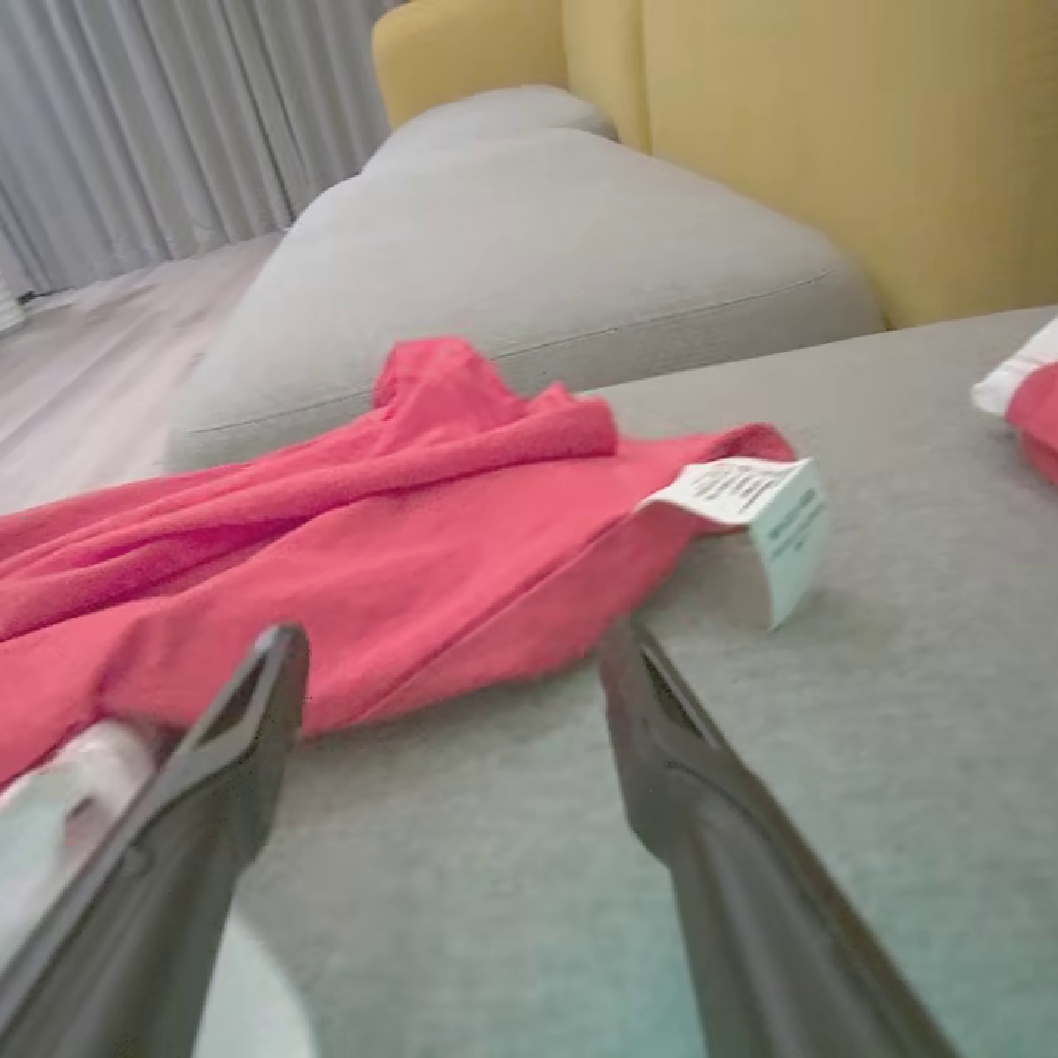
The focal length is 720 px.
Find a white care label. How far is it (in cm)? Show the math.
Position in the image: (754, 493)
Endpoints: (705, 462), (816, 566)
Size in the image = √((816 − 705)² + (566 − 462)²) = 152 px
True size ≈ 3.6 cm
Distance from the camera = focal length × true size ÷ size in the image = 720 × 3.6 ÷ 152 = 17.1 cm
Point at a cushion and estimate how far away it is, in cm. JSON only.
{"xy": [556, 250], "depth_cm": 56.6}
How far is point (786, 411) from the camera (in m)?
0.263
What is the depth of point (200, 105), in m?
3.065
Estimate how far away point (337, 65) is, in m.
2.965
